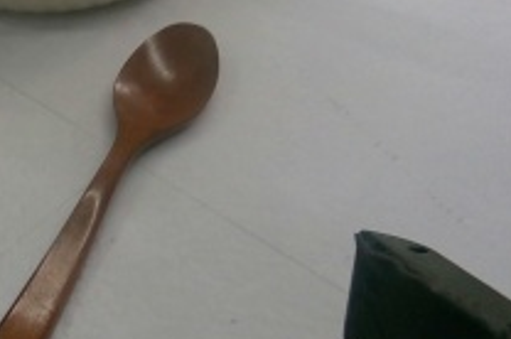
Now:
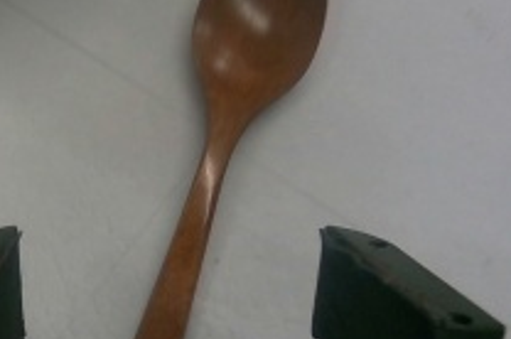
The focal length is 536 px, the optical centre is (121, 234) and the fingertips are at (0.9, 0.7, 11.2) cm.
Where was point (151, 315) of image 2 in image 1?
[42, 270]
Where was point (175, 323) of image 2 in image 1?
[62, 285]
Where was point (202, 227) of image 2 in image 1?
[95, 210]
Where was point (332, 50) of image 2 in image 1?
[224, 109]
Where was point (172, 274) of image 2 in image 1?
[63, 245]
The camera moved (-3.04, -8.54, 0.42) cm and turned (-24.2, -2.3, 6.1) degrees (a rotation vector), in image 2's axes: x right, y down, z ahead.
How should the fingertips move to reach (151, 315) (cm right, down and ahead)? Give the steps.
Match in image 1: (42, 270)
Lens distortion: small
Corrected for the turn = (42, 270) rotated by (24.2, 2.3, -6.1) degrees = (52, 44)
Disparity in y = 44 - 315 = -271 px
Pixels from centre = 44 - 234 = -190 px
Depth = (focal length * move down - pixels from centre * move ahead) / disparity = (536 * (-8.54) - (-190) * 0.42) / (-271) = (-4577.44 - (-79.8)) / (-271) = -4497.64 / (-271) = 16.6 cm
Right of the camera = (x - centre x) * depth / focal length = (151 - 121) * 16.6 / 536 = 0.9 cm
Down from the camera = (y - centre y) * depth / focal length = (315 - 234) * 16.6 / 536 = 2.5 cm
Offset = (right, down, depth) - fingertips = (0.9, 2.5, 16.6) - (0.9, 0.7, 11.2) = (0.0, 1.8, 5.4) cm
Between the fingers? no
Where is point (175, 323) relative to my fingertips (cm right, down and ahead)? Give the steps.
Match in image 1: (62, 285)
Lens distortion: small
Corrected for the turn = (62, 285) rotated by (24.2, 2.3, -6.1) degrees = (75, 58)
Disparity in y = 58 - 323 = -265 px
Pixels from centre = 58 - 234 = -176 px
Depth = (focal length * move down - pixels from centre * move ahead) / disparity = (536 * (-8.54) - (-176) * 0.42) / (-265) = (-4577.44 - (-73.92)) / (-265) = -4503.52 / (-265) = 17.0 cm
Right of the camera = (x - centre x) * depth / focal length = (175 - 121) * 17.0 / 536 = 1.7 cm
Down from the camera = (y - centre y) * depth / focal length = (323 - 234) * 17.0 / 536 = 2.8 cm
Offset = (right, down, depth) - fingertips = (1.7, 2.8, 17.0) - (0.9, 0.7, 11.2) = (0.8, 2.1, 5.8) cm
Between the fingers? no
